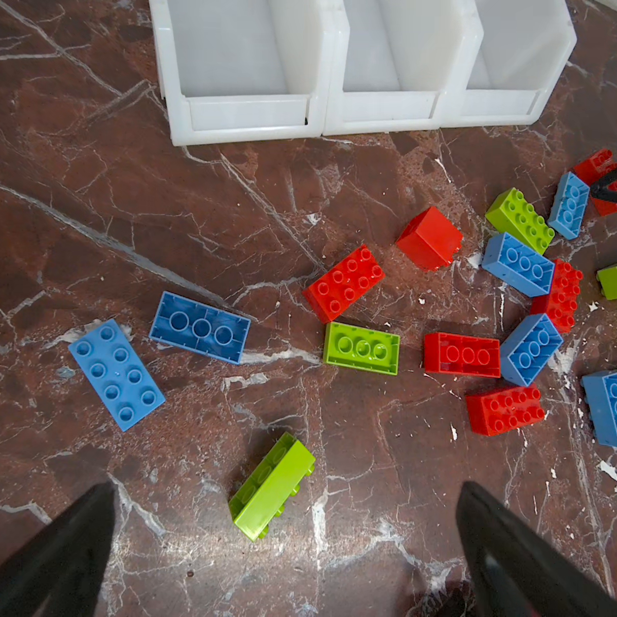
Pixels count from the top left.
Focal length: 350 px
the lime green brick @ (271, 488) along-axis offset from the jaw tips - 0.096 m
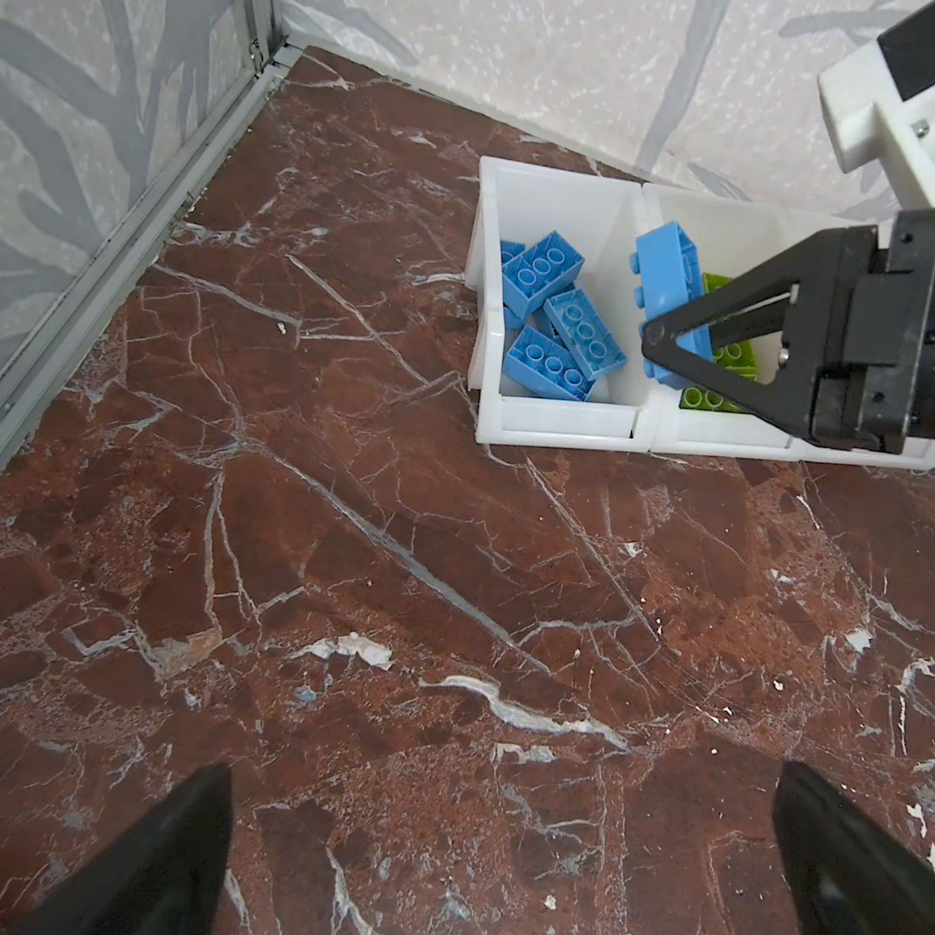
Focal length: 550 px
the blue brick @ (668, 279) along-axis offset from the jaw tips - 0.197 m
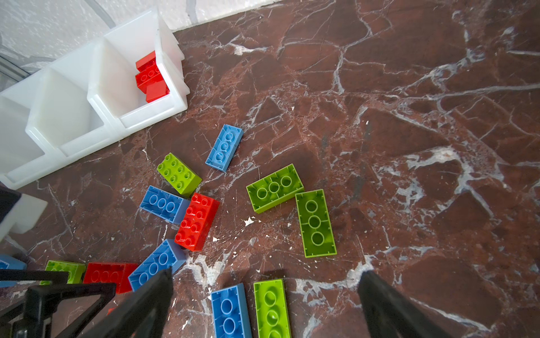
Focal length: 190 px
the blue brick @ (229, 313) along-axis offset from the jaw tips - 0.053 m
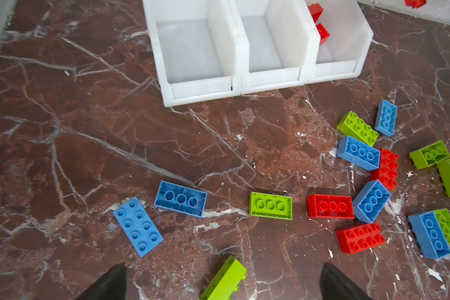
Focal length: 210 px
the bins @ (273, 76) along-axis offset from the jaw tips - 0.289 m
